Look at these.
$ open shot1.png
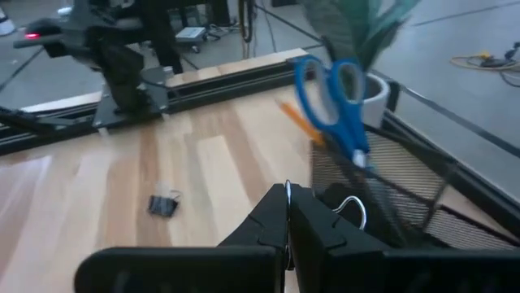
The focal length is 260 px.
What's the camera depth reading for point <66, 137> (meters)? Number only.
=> 0.446
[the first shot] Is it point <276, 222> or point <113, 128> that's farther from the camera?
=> point <113, 128>
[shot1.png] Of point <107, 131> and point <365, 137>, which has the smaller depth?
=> point <365, 137>
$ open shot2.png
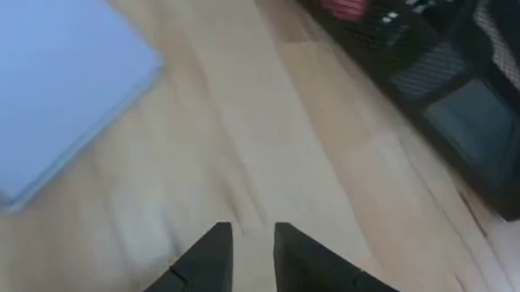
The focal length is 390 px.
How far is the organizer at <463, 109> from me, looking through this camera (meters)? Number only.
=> 0.248
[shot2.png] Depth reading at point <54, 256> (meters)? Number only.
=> 0.105
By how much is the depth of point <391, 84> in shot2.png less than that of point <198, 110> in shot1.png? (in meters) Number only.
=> 0.274
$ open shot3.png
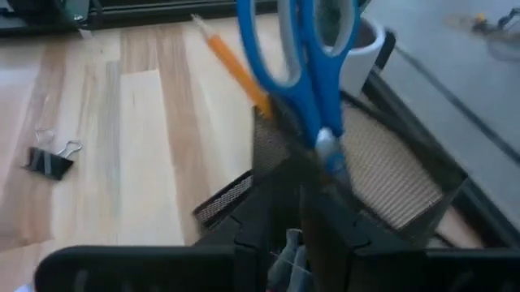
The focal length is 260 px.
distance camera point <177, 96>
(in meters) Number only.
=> 0.287
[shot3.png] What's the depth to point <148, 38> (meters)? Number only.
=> 0.350
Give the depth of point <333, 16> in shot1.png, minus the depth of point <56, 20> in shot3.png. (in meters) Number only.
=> -0.060
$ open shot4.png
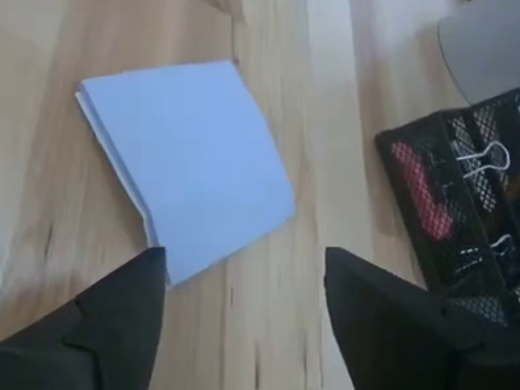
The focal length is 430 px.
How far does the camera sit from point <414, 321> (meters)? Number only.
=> 0.072
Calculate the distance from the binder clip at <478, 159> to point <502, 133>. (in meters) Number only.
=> 0.019
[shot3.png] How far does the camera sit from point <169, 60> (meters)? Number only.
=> 0.324
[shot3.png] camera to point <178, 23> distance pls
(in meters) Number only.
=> 0.375
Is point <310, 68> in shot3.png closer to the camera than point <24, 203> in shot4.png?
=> no
